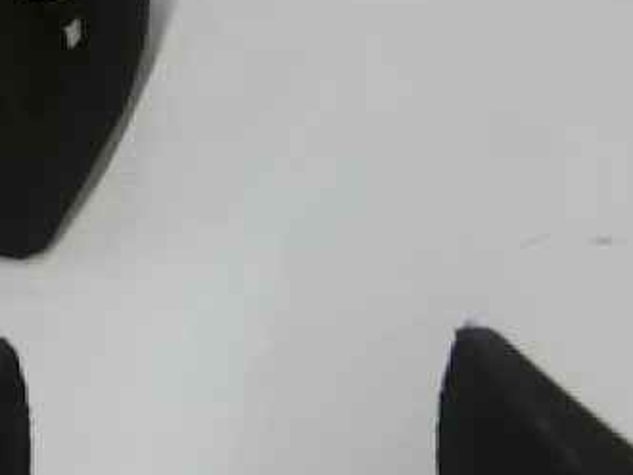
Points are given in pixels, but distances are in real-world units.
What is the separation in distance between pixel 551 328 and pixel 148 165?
182mm

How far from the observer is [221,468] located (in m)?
0.341

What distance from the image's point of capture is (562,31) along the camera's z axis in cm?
47.1

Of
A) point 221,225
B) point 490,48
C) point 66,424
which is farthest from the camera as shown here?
point 490,48

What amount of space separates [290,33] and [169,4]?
2.47 inches

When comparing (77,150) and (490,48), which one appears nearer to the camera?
(77,150)

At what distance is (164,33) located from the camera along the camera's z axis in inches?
17.80

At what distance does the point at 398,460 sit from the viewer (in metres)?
0.348

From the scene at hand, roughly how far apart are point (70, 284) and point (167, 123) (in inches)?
3.60

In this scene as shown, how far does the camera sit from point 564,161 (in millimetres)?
427

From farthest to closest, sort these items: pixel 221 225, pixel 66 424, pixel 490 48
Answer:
pixel 490 48
pixel 221 225
pixel 66 424

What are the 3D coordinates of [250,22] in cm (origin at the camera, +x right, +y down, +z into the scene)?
(-3.3, -10.7, 46.1)

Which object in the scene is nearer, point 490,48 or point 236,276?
point 236,276

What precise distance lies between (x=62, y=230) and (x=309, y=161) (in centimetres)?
11.2

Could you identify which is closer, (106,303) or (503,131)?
(106,303)

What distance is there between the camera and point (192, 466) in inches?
13.41

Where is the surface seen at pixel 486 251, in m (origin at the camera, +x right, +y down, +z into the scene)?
(0.070, 0.006, 0.399)

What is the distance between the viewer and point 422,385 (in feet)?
1.195

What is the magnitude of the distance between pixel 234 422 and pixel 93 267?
8.9 cm

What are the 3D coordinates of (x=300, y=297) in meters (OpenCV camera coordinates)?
(-0.007, 0.024, 0.380)

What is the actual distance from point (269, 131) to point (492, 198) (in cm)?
10.2

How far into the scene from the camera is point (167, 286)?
0.379 m

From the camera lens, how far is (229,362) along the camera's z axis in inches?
14.29
